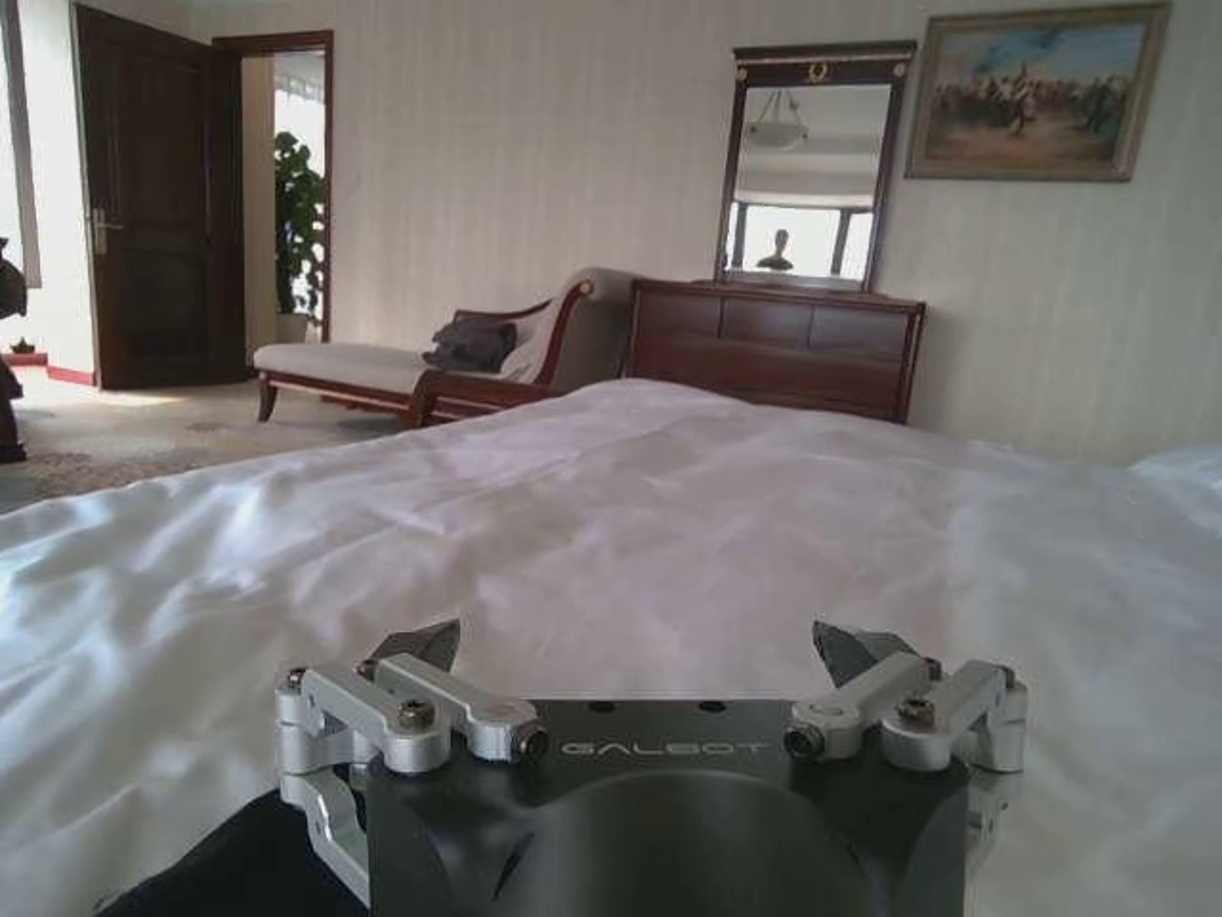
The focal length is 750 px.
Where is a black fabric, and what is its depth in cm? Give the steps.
Position in the image: (472, 344)
Edges: (438, 344), (514, 344)
Span in pixels = 514 - 438 = 76 px
Actual span ≈ 36.0 cm
Distance from the camera = focal length × actual span / span in pixels = 750 × 36.0 / 76 = 355.3 cm
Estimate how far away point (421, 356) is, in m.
3.77
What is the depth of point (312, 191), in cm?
478.9
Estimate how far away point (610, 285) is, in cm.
298.8
